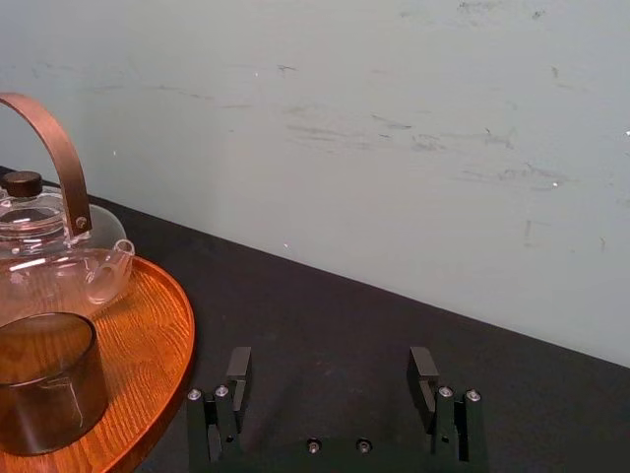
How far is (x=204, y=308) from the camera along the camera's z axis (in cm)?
38.2

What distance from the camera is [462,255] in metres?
0.40

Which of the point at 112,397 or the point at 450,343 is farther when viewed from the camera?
the point at 450,343

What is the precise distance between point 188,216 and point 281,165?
175 millimetres

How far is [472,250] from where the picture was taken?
0.39 metres

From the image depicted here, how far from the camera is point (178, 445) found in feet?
0.82

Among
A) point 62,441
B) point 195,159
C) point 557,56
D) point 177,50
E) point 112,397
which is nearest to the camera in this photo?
point 62,441

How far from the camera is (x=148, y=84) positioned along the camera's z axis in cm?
49.0

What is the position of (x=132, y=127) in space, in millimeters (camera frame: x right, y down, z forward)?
(-254, -158, 528)

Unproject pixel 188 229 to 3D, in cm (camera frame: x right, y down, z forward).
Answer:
(-17.8, -1.9, 53.6)

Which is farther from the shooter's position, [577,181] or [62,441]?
[577,181]

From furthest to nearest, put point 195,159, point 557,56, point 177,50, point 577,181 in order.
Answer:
point 195,159 > point 177,50 > point 577,181 > point 557,56

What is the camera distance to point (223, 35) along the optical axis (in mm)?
423

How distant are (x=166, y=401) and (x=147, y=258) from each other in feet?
0.78

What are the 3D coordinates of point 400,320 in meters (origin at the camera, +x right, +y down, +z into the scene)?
(0.083, 0.079, 0.391)

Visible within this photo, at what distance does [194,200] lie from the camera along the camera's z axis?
52.6cm

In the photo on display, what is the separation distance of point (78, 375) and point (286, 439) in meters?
0.14

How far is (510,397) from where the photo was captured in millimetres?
312

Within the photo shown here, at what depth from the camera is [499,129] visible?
13.45 inches

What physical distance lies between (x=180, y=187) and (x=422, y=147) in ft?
1.08

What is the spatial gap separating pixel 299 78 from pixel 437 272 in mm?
251

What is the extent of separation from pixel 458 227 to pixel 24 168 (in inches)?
28.56

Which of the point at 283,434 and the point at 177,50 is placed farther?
the point at 177,50
